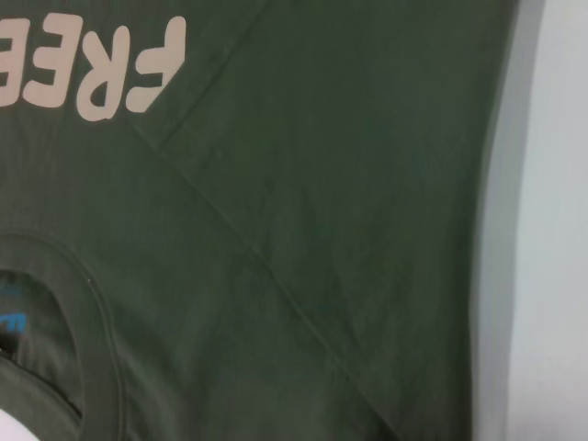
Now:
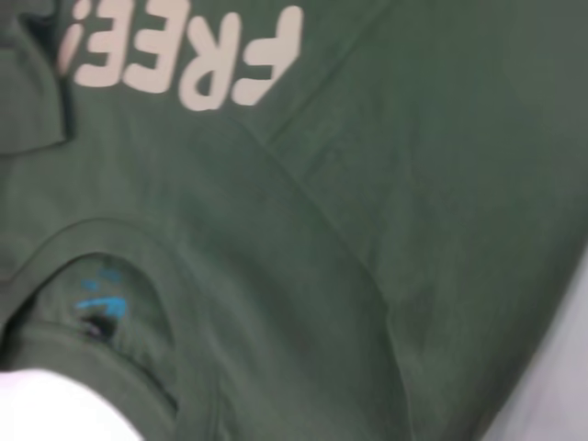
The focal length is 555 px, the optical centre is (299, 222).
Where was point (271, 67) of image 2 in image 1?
[161, 74]
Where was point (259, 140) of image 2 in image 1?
[152, 144]
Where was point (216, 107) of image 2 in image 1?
[111, 116]
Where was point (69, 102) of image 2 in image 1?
out of view
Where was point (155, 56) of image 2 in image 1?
[52, 72]
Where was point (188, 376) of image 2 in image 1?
[92, 384]
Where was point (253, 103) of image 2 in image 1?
[145, 110]
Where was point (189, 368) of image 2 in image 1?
[92, 376]
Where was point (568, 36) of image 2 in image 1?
[417, 27]
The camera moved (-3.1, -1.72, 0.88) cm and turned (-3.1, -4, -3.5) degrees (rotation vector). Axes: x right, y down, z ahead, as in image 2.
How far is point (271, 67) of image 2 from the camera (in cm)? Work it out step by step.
Match in image 1: (161, 74)
Lens distortion: small
With the camera's turn undone = (161, 74) rotated by (3.1, 4, 3.5) degrees = (210, 37)
Disparity in x = 210 − 271 = -61 px
Pixels from centre = 210 − 299 = -89 px
Depth = (focal length × move right − pixels from centre × move ahead) / disparity = (555 × (-3.1) − (-89) × 0.88) / (-61) = (-1720.5 − (-78.32)) / (-61) = -1642.18 / (-61) = 26.9 cm
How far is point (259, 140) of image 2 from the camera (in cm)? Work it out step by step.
Match in image 1: (152, 144)
Lens distortion: small
With the camera's turn undone = (152, 144) rotated by (3.1, 4, 3.5) degrees = (197, 107)
Disparity in x = 197 − 259 = -62 px
Pixels from centre = 197 − 299 = -102 px
Depth = (focal length × move right − pixels from centre × move ahead) / disparity = (555 × (-3.1) − (-102) × 0.88) / (-62) = (-1720.5 − (-89.76)) / (-62) = -1630.74 / (-62) = 26.3 cm
